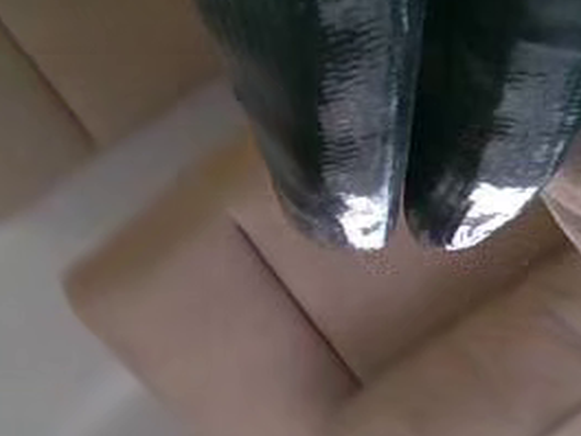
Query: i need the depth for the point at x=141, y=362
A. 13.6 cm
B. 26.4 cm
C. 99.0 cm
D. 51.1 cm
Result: C.
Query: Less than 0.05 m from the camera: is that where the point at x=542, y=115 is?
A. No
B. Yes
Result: A.
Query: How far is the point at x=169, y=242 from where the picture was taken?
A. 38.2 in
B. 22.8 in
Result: A.
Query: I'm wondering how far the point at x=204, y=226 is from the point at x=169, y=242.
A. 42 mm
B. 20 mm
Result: A.
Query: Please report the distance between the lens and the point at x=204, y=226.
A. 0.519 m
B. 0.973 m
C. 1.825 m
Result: B.
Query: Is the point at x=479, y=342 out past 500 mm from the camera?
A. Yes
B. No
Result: A.
